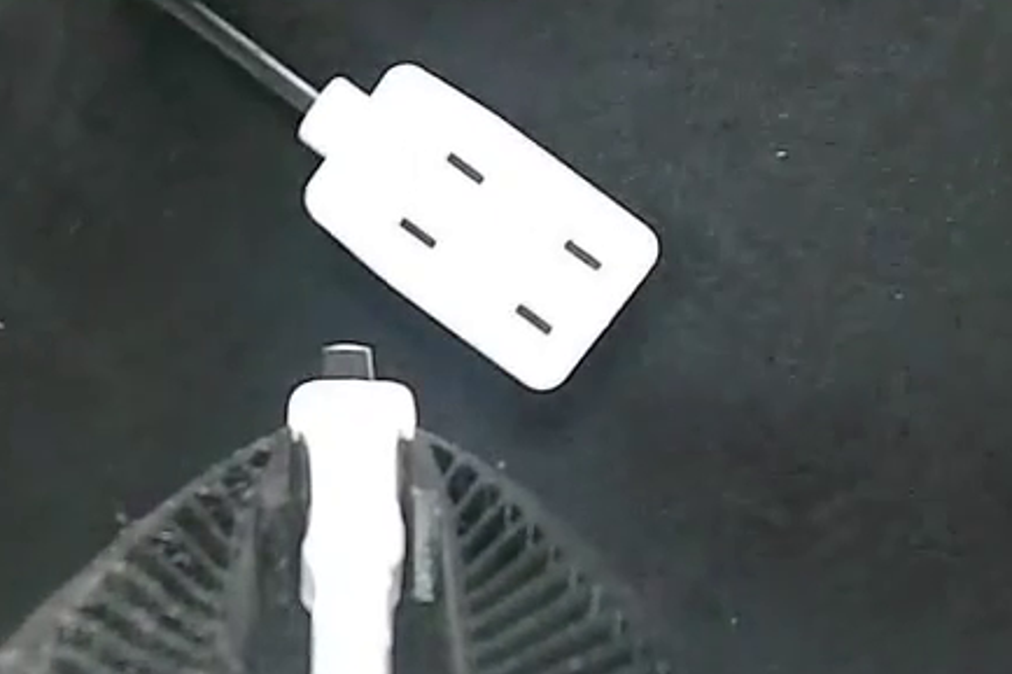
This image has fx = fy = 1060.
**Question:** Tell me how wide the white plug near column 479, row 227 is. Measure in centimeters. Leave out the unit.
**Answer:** 2.9

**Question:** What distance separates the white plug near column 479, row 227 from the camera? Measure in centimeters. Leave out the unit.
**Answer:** 15.7

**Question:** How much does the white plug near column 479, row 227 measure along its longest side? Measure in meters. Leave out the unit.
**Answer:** 0.055

